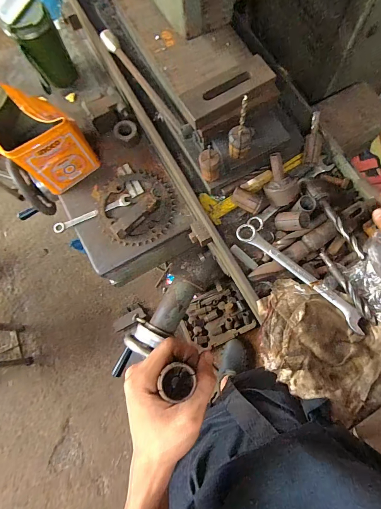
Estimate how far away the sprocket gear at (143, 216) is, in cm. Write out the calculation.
Opposite edges: (98, 206), (177, 206)
Real size across the view ≈ 15.9 cm
Size in the image = 177 − 98 = 79 px
Focal length ≈ 290 px
Depth = focal length × real size / size in the image = 290 × 15.9 / 79 = 58.4 cm
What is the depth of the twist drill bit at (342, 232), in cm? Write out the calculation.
Opposite edges: (320, 200), (365, 257)
Real size across the view ≈ 11.8 cm
Size in the image = √((365 − 320)² + (257 − 200)²) = 73 px
Depth = focal length × real size / size in the image = 290 × 11.8 / 73 = 46.9 cm
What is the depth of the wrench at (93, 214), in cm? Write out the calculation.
Opposite edges: (53, 231), (130, 197)
Real size across the view ≈ 17.0 cm
Size in the image = √((130 − 53)² + (231 − 197)²) = 84 px
Depth = focal length × real size / size in the image = 290 × 17.0 / 84 = 58.7 cm
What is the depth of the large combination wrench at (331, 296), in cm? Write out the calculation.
Opposite edges: (242, 224), (363, 335)
Real size across the view ≈ 26.1 cm
Size in the image = √((363 − 242)² + (335 − 224)²) = 164 px
Depth = focal length × real size / size in the image = 290 × 26.1 / 164 = 46.2 cm
